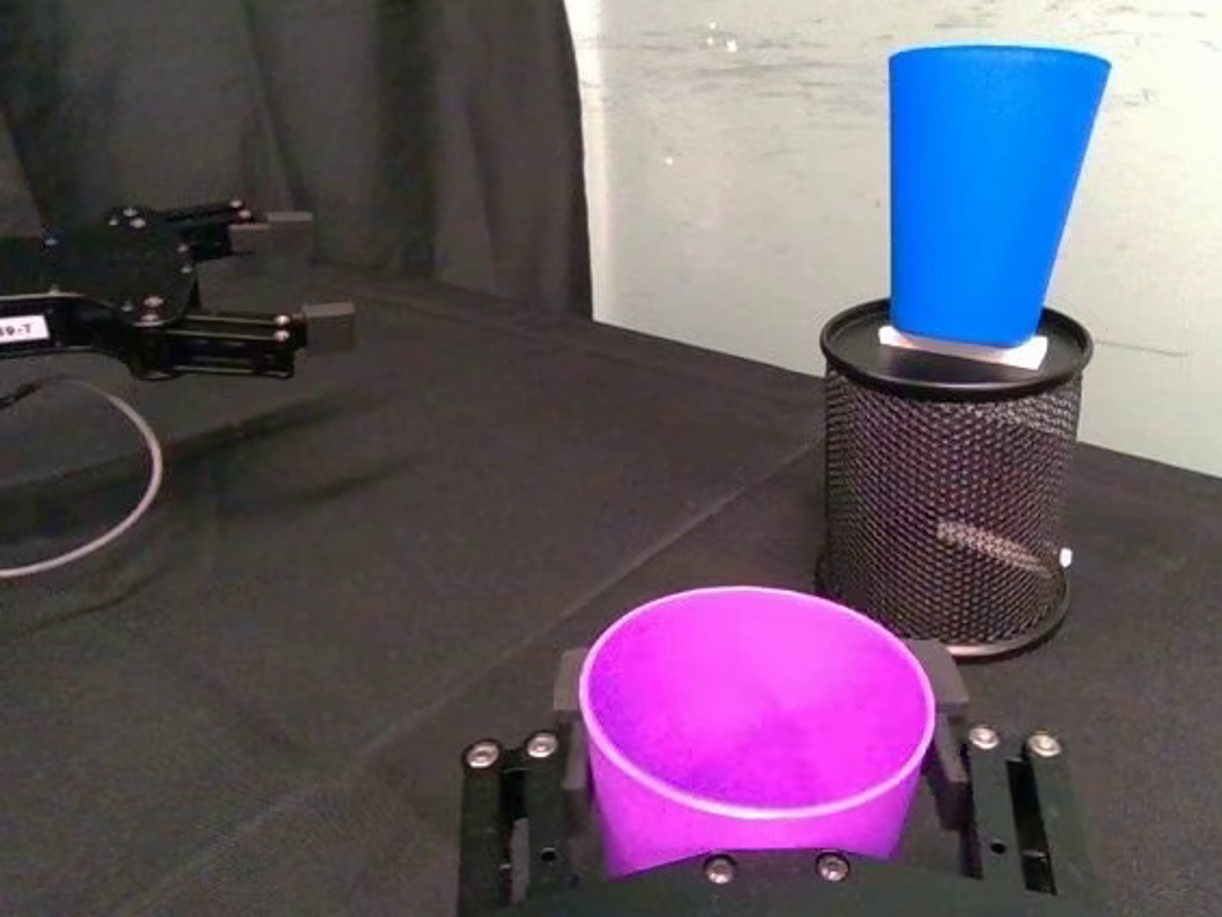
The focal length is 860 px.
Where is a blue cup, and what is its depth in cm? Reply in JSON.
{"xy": [991, 122], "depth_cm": 22.9}
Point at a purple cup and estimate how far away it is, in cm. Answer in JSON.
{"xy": [758, 716], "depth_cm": 16.6}
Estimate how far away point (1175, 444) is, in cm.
67.6
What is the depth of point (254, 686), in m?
0.274
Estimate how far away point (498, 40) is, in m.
0.859
